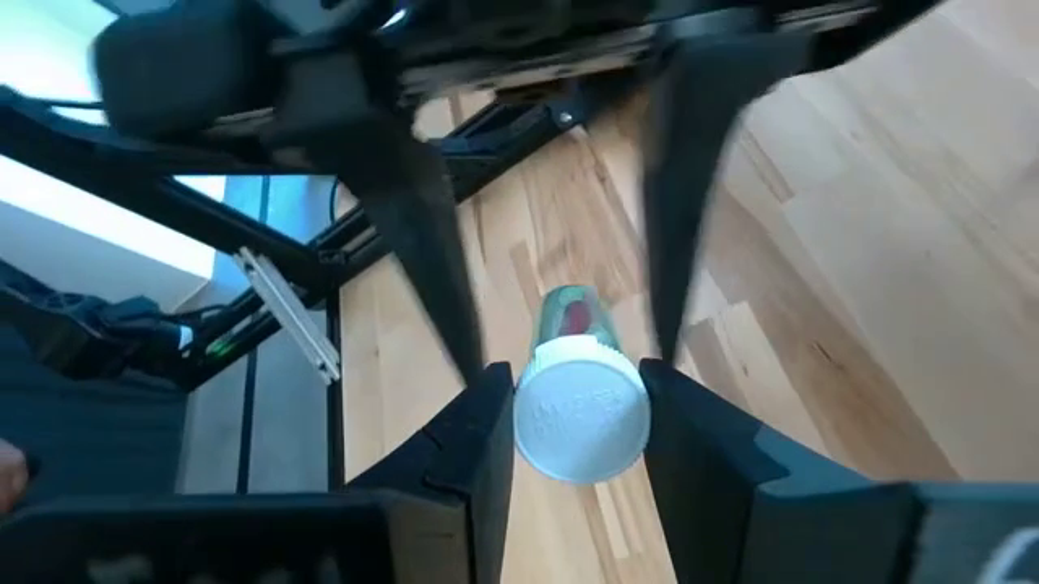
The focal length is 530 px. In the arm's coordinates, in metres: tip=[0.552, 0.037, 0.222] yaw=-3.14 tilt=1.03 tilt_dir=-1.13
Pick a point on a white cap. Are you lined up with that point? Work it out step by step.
White cap: at (580, 417)
Where the gripper would land if lowered straight down: (580, 381)
Offset right in the picture ≈ 0.005 m
Offset up in the picture ≈ -0.011 m
Picture right, in the arm's axes = (cos(yaw), sin(yaw)) = (cos(-3.14), sin(-3.14)) = (-1.000, -0.002)
Picture up, in the arm's axes = (-sin(yaw), cos(yaw)) = (0.002, -1.000)
Move = offset right * picture right + offset up * picture up = 0.005 * (-1.000, -0.002) + (-0.011) * (0.002, -1.000) = (-0.005, 0.011) m
Target = tip + move = (0.552, 0.037) + (-0.005, 0.011) = (0.547, 0.048) m
Distance to move = sqrt((-0.005)^2 + 0.011^2) = 0.012 m
Lined up (within 0.02 m)? 0.012 < 0.02, so yes
